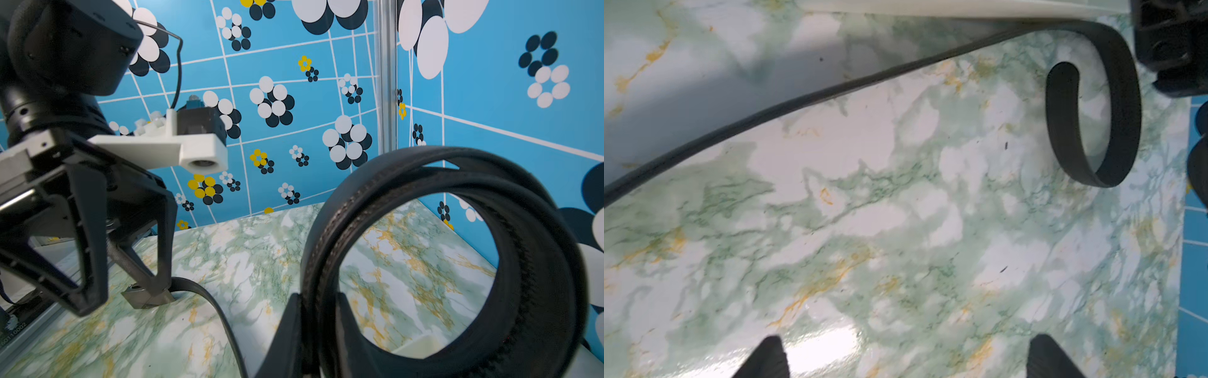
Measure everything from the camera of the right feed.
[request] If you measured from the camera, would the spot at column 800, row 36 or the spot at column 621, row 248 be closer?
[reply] the spot at column 621, row 248
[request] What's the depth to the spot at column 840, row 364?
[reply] 282 mm
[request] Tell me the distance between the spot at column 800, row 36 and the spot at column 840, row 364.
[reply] 199 mm
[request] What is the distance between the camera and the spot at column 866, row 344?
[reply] 294 mm
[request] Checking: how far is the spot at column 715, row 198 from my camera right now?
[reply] 215 mm
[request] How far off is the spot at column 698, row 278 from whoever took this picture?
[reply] 216 mm
